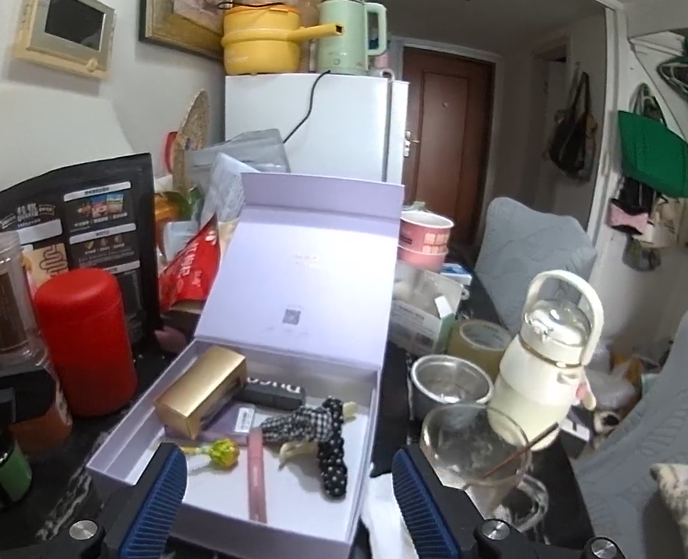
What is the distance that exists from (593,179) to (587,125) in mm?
334

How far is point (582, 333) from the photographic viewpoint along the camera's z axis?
348 millimetres

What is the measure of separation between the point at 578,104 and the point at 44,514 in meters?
2.619

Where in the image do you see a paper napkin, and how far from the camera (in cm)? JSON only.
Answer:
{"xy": [395, 549], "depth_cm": 27.1}

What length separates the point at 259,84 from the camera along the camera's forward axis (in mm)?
1005

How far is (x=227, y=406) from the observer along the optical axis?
39.5 centimetres

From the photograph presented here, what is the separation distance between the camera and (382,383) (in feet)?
1.635

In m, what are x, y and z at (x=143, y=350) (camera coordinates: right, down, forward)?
(-0.279, 0.094, 0.495)

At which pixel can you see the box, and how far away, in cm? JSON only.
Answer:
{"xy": [234, 549], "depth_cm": 24.6}

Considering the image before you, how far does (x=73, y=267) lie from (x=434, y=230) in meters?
0.493

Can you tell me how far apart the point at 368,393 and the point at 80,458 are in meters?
0.325

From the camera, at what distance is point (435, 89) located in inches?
140.54

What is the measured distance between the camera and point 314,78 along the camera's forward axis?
99.2cm

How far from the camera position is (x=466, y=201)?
12.812 ft

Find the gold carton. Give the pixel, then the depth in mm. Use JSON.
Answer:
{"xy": [202, 395], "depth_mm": 351}

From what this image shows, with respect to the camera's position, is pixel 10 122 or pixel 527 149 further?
pixel 527 149

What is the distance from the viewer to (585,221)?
181.6 centimetres

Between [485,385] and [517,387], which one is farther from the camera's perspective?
[485,385]

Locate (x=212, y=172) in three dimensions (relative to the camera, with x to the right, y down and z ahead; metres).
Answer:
(-0.230, -0.200, 0.676)

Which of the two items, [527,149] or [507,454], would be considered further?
[527,149]
